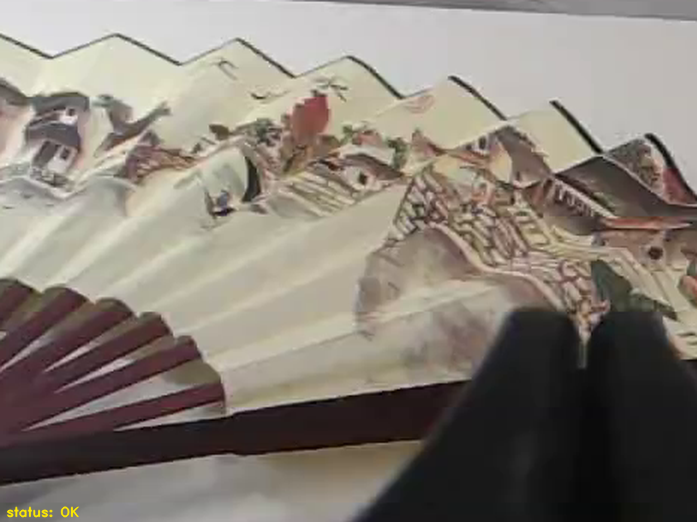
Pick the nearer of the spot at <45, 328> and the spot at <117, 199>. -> spot at <45, 328>
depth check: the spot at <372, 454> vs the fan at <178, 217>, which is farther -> fan at <178, 217>
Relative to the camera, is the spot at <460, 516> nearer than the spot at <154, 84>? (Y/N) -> Y
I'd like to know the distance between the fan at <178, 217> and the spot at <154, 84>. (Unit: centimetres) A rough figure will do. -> 11
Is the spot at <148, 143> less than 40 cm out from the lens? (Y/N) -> N
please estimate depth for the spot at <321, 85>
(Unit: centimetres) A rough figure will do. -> 61
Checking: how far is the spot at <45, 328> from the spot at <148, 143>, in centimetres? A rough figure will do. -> 13
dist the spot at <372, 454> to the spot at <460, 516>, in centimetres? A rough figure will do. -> 33
